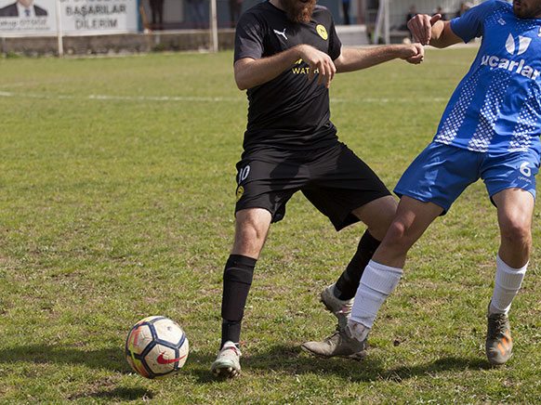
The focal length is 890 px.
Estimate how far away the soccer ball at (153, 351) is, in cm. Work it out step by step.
Opposite edges: (124, 347), (189, 347)
Physical span ≈ 28.1 cm
Apparent span = 189 - 124 = 65 px
Distance from the camera = focal length · physical span / apparent span = 890 · 28.1 / 65 = 384.8 cm
